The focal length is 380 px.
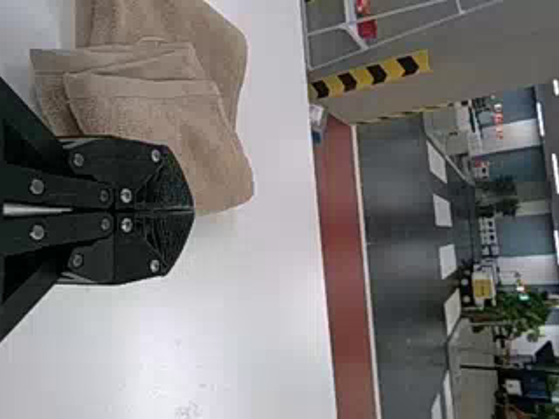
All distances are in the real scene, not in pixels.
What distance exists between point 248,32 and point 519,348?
1108.8 centimetres

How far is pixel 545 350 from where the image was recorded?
5.561 metres

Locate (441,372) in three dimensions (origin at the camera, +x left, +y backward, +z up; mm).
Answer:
(-2280, -5125, -2310)

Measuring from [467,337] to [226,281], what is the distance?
8030 mm

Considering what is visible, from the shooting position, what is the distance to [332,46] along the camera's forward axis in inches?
93.59

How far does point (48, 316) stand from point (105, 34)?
0.229 m

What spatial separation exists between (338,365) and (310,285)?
2.175m

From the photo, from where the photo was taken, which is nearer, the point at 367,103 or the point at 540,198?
the point at 367,103

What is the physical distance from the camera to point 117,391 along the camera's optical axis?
0.315 meters

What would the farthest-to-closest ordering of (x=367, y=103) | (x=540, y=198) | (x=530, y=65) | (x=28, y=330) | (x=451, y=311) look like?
(x=540, y=198)
(x=451, y=311)
(x=367, y=103)
(x=530, y=65)
(x=28, y=330)

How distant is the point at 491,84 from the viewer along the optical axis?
2.404 metres

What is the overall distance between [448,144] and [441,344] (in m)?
4.485

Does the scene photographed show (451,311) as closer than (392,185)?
No

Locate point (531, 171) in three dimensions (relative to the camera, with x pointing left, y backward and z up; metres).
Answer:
(-8.244, -11.526, 1.228)

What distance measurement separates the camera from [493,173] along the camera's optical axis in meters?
12.124

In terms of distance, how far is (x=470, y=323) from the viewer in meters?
7.685

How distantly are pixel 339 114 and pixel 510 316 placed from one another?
7.357 metres

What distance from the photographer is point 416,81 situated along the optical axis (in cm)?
231.7

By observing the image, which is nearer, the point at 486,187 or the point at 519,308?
the point at 519,308

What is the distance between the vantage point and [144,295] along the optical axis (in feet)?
1.133

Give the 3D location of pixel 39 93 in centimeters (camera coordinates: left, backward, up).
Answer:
(16.7, -28.3, 8.2)

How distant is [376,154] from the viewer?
3.834m

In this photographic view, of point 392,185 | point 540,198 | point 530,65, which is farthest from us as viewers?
point 540,198
